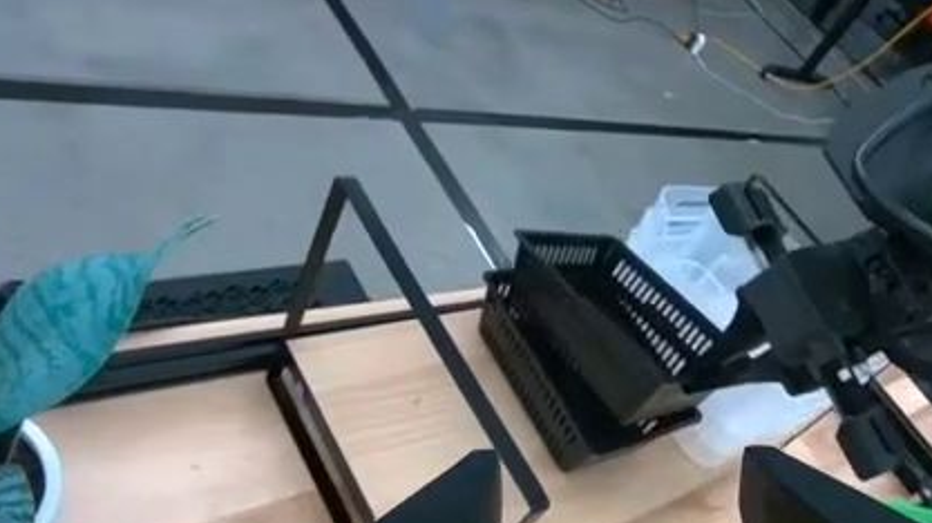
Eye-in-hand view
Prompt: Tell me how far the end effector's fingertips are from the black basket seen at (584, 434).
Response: 36.8 centimetres

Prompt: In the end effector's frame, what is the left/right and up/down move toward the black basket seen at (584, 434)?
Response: right by 0.8 centimetres, down by 15.6 centimetres

